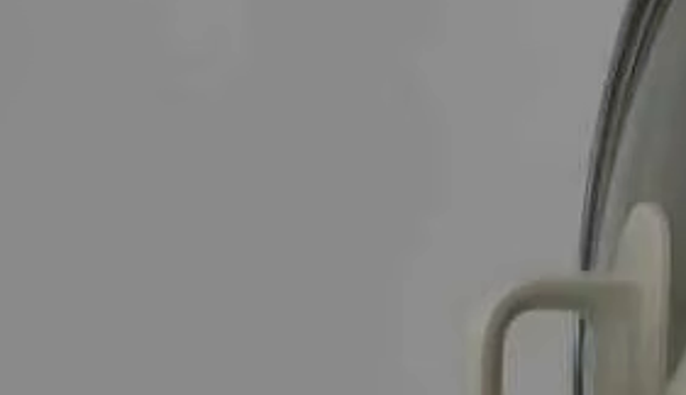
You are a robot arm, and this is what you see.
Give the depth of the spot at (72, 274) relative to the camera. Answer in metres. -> 0.508
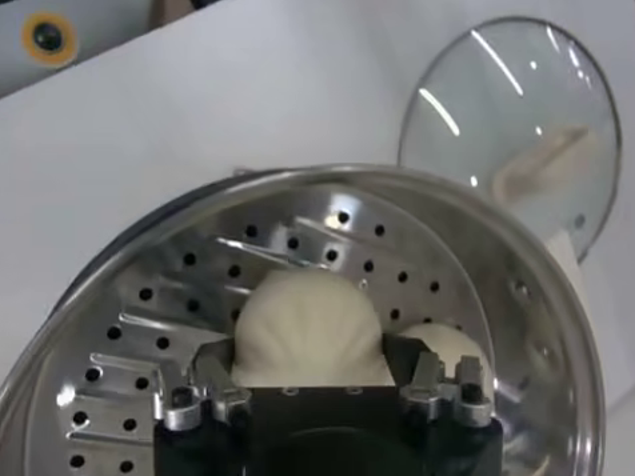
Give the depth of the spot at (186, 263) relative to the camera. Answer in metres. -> 0.226
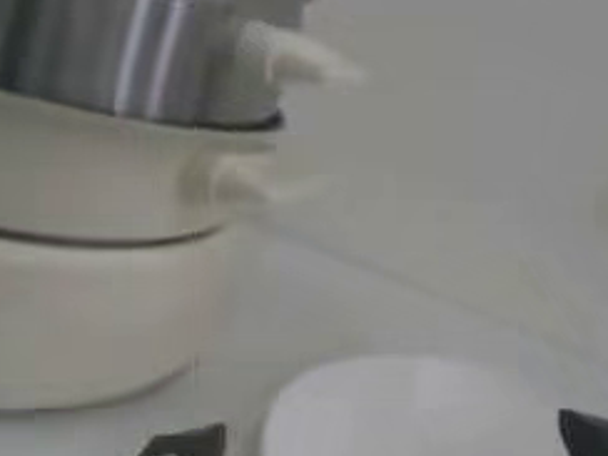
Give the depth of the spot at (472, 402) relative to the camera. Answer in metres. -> 0.504
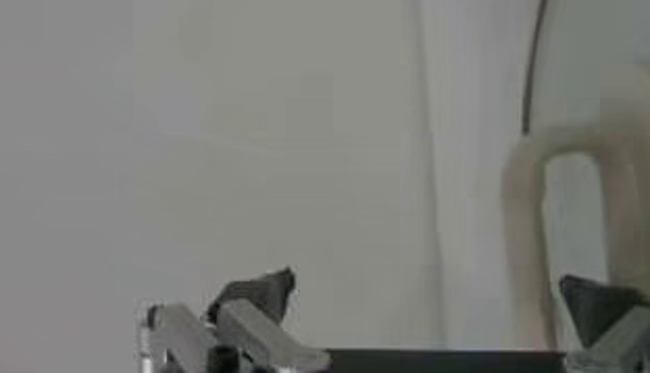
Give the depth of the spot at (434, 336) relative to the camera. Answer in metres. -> 0.540
